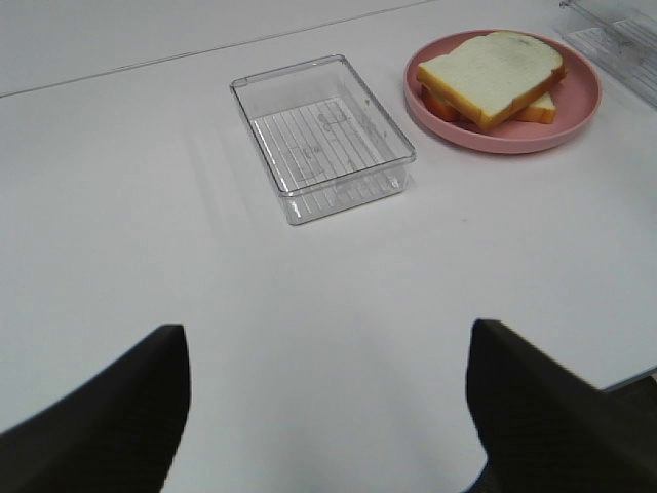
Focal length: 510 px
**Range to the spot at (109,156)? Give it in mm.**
~551 millimeters

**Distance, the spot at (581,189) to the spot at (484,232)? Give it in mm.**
~114 millimeters

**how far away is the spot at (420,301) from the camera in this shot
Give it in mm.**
~415 millimeters

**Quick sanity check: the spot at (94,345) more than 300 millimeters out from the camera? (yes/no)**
yes

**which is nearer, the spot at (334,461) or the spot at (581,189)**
the spot at (334,461)

